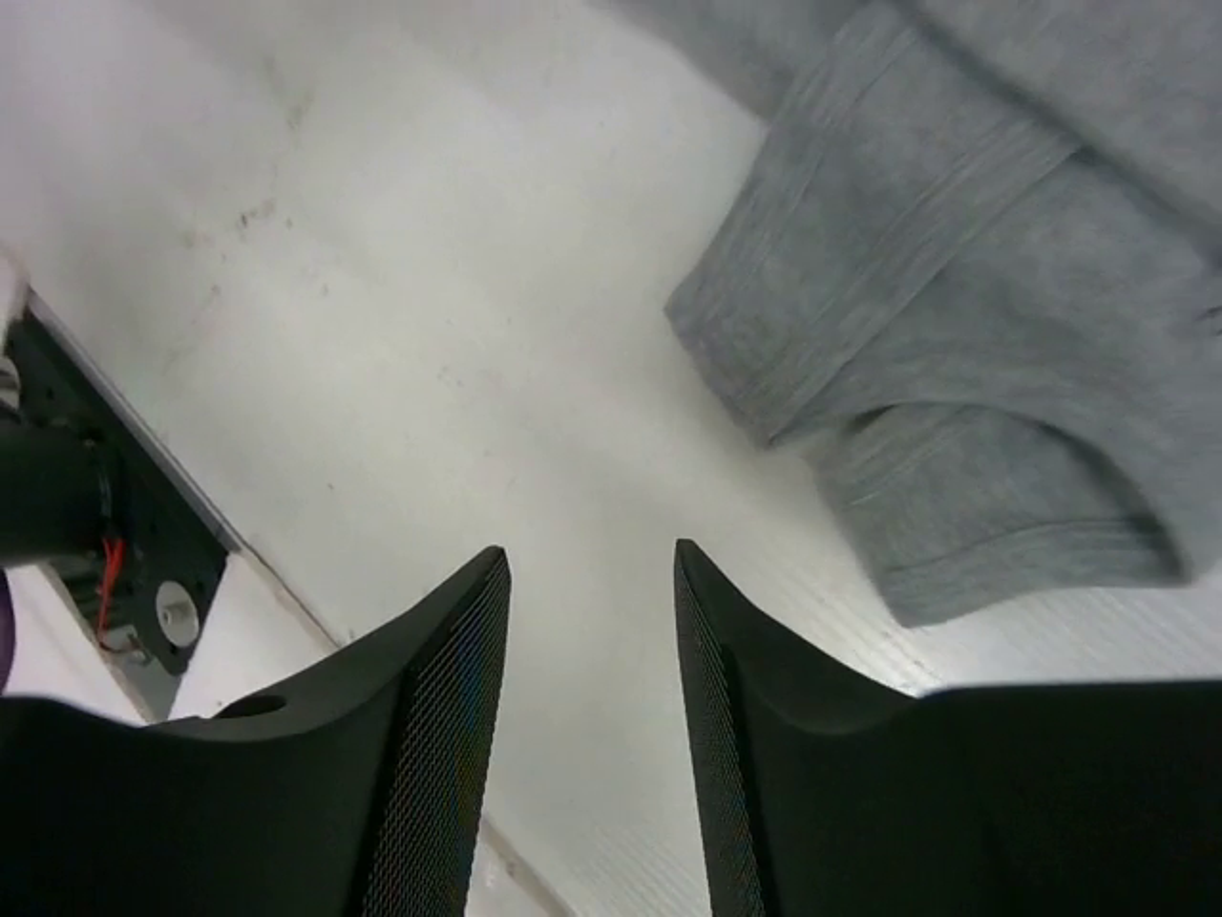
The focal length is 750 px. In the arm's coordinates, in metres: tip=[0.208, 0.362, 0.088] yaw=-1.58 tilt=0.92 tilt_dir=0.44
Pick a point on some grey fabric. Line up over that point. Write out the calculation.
Grey fabric: at (961, 276)
Where the gripper would land: (719, 517)
Offset right in the image ≈ 0.062 m
Offset up in the image ≈ 0.057 m
Image right, in the arm's axes = (cos(yaw), sin(yaw)) = (cos(-1.58), sin(-1.58)) = (-0.009, -1.000)
Image up, in the arm's axes = (-sin(yaw), cos(yaw)) = (1.000, -0.009)
Move = offset right · image right + offset up · image up = 0.062 · (-0.009, -1.000) + 0.057 · (1.000, -0.009) = (0.056, -0.063) m
Goal = tip + move = (0.208, 0.362) + (0.056, -0.063) = (0.264, 0.299) m
Length of the move = √(0.056² + (-0.063)²) = 0.084 m
Lined up already (within 0.02 m)? 0.084 ≥ 0.02, so no
